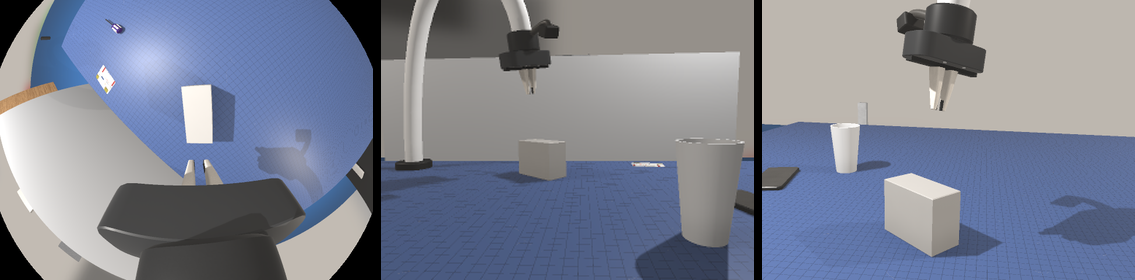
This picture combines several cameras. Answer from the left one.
Question: The card @ (105,79) vs the block @ (197,113): is the first one farther from the camera?
Answer: yes

Question: I'd like the distance from the camera to the screwdriver @ (116,27).
Answer: 20.3 cm

Question: Looking at this photo, what's the depth of the surface at (267,63)?
Answer: 20.9 cm

Question: Where along the depth axis is the surface at (89,106), counting from the camera?
Answer: 60.7 cm

Question: Measured from the camera, is the surface at (271,74) farther than the surface at (98,115)?
Answer: no

Question: Which of the surface at (315,172) and the surface at (189,8) is the camera farther from?
Answer: the surface at (315,172)

